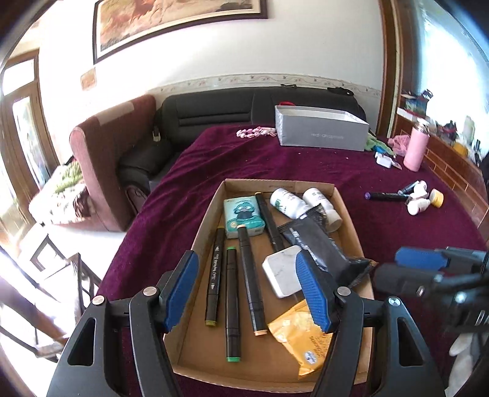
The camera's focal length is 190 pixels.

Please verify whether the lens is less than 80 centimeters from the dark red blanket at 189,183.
Yep.
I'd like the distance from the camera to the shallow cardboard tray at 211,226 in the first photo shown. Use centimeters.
Approximately 26.1 centimeters.
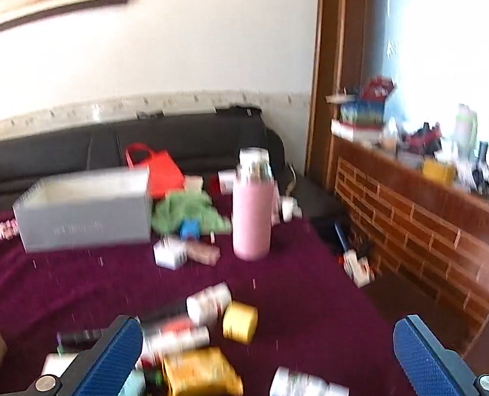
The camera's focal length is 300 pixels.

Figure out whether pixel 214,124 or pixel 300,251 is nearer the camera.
Pixel 300,251.
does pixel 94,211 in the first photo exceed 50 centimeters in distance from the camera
Yep.
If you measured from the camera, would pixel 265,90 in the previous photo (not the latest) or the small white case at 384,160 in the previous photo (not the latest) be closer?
The small white case at 384,160 in the previous photo (not the latest).
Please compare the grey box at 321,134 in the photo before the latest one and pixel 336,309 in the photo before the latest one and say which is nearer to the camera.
Pixel 336,309 in the photo before the latest one.
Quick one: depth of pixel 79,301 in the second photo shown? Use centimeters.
Approximately 39.2 centimeters.
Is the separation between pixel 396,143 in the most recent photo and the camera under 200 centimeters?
Yep.
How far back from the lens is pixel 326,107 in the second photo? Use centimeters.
Approximately 161.2 centimeters.
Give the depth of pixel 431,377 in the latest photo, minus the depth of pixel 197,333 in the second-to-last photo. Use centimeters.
-9.4 centimeters.
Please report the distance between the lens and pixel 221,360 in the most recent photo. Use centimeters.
Approximately 29.8 centimeters.
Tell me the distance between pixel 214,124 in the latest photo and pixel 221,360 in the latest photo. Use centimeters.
Approximately 140.5 centimeters.
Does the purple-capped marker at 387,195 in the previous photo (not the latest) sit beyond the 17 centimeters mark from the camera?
Yep.
